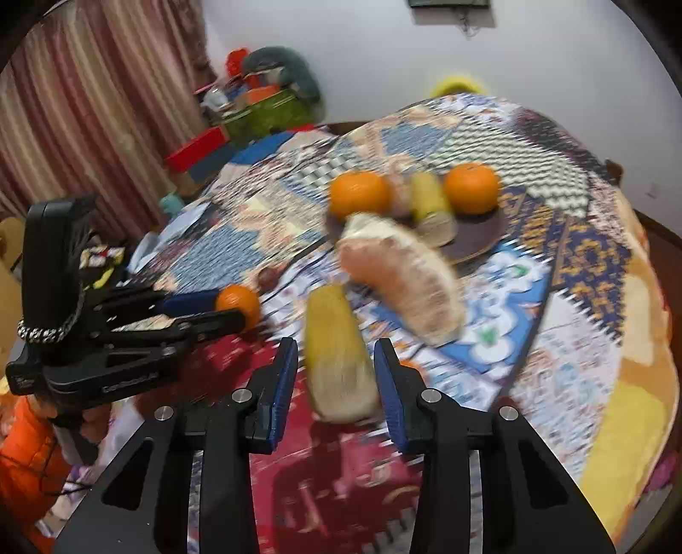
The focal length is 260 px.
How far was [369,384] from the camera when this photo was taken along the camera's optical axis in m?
0.122

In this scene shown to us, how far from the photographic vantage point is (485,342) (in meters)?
0.156

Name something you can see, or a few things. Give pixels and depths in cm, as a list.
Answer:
- small orange (239,304): 18.1 cm

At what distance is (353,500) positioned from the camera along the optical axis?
0.108 metres

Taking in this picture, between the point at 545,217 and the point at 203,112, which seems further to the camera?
the point at 203,112

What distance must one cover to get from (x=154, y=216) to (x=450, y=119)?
1796 mm

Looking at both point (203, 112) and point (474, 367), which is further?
point (203, 112)

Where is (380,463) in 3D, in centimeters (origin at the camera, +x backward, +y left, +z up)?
(-12.3, -2.7, -10.4)

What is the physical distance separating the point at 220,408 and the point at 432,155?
428 mm

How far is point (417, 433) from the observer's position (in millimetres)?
64

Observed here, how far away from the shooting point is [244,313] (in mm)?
178

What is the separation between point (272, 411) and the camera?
0.072 m

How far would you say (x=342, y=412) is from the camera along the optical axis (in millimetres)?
120

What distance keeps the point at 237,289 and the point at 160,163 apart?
5.943ft

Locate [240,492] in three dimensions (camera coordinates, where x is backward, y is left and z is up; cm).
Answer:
(-4.3, 2.1, -4.8)

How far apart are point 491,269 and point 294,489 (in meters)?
0.217

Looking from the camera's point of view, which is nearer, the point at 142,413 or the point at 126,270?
the point at 142,413

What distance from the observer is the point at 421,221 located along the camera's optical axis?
0.220 meters
